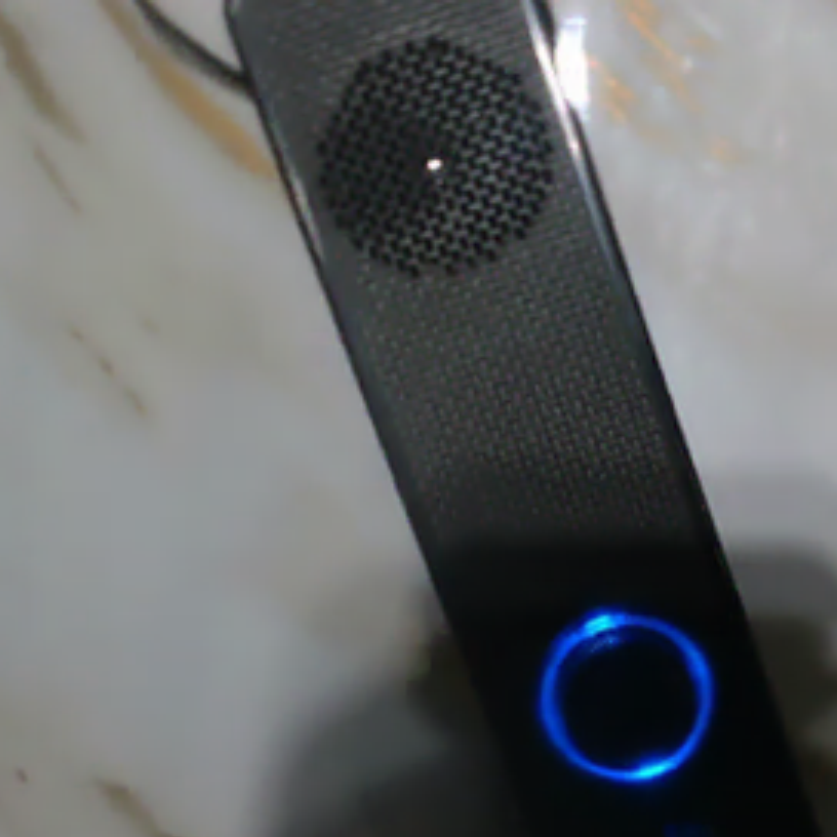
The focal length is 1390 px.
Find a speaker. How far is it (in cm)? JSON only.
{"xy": [413, 109], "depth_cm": 27.3}
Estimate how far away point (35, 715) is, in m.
0.343
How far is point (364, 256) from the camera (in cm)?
27.4
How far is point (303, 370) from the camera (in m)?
0.333
